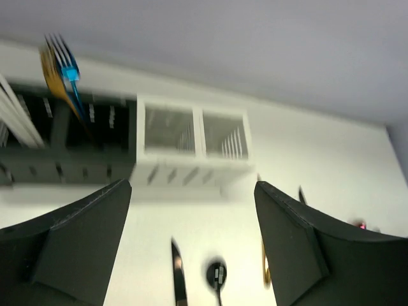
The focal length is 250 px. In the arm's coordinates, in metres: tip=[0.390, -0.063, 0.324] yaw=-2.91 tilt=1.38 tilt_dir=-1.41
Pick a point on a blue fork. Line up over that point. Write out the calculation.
Blue fork: pixel (67, 63)
Going straight down, the gripper lands at: (128, 249)
Offset right in the image ≈ -0.121 m
Offset up in the image ≈ 0.184 m
Image right, in the arm's axes = (cos(yaw), sin(yaw)) = (cos(-2.91), sin(-2.91)) = (-0.973, -0.230)
Image up, in the arm's axes = (-sin(yaw), cos(yaw)) = (0.230, -0.973)
Move = offset right · image right + offset up · image up = -0.121 · (-0.973, -0.230) + 0.184 · (0.230, -0.973) = (0.160, -0.151) m
Goal = tip + move = (0.390, -0.063) + (0.160, -0.151) = (0.550, -0.214) m
Length of the move = √(0.160² + (-0.151)²) = 0.220 m
Lined up before the move (within 0.02 m)? 0.220 ≥ 0.02, so no
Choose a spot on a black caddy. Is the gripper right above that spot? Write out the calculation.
Black caddy: pixel (63, 153)
Going straight down, the gripper lands at: (128, 249)
Offset right in the image ≈ -0.106 m
Offset up in the image ≈ 0.089 m
Image right, in the arm's axes = (cos(yaw), sin(yaw)) = (cos(-2.91), sin(-2.91)) = (-0.973, -0.230)
Image up, in the arm's axes = (-sin(yaw), cos(yaw)) = (0.230, -0.973)
Move = offset right · image right + offset up · image up = -0.106 · (-0.973, -0.230) + 0.089 · (0.230, -0.973) = (0.124, -0.062) m
Goal = tip + move = (0.390, -0.063) + (0.124, -0.062) = (0.514, -0.125) m
Length of the move = √(0.124² + (-0.062)²) = 0.139 m
Lined up (within 0.02 m)? 0.139 ≥ 0.02, so no
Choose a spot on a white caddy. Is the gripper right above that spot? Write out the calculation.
White caddy: pixel (192, 133)
Going straight down, the gripper lands at: (128, 249)
Offset right in the image ≈ 0.059 m
Offset up in the image ≈ 0.160 m
Image right, in the arm's axes = (cos(yaw), sin(yaw)) = (cos(-2.91), sin(-2.91)) = (-0.973, -0.230)
Image up, in the arm's axes = (-sin(yaw), cos(yaw)) = (0.230, -0.973)
Move = offset right · image right + offset up · image up = 0.059 · (-0.973, -0.230) + 0.160 · (0.230, -0.973) = (-0.021, -0.169) m
Goal = tip + move = (0.390, -0.063) + (-0.021, -0.169) = (0.369, -0.232) m
Length of the move = √((-0.021)² + (-0.169)²) = 0.170 m
Lined up (within 0.02 m)? 0.170 ≥ 0.02, so no
